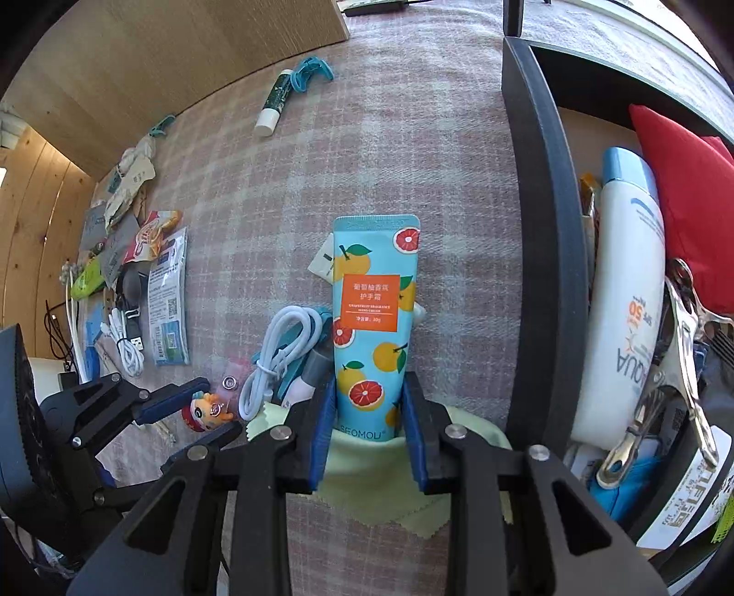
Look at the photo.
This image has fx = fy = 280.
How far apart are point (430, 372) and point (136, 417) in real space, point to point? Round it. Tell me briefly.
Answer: The segment joining point (430, 372) and point (136, 417) has a length of 18 centimetres.
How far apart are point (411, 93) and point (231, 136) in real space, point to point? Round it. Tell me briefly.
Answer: The segment joining point (411, 93) and point (231, 136) has a length of 15 centimetres.
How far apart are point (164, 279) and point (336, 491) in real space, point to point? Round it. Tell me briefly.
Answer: The segment joining point (164, 279) and point (336, 491) has a length of 20 centimetres.
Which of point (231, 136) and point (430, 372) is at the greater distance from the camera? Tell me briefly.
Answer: Measured from the camera, the farther of point (231, 136) and point (430, 372) is point (231, 136).
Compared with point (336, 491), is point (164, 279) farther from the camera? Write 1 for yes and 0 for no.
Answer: 1
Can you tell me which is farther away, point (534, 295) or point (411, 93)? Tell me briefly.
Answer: Comparing point (411, 93) and point (534, 295), the more distant object is point (411, 93).
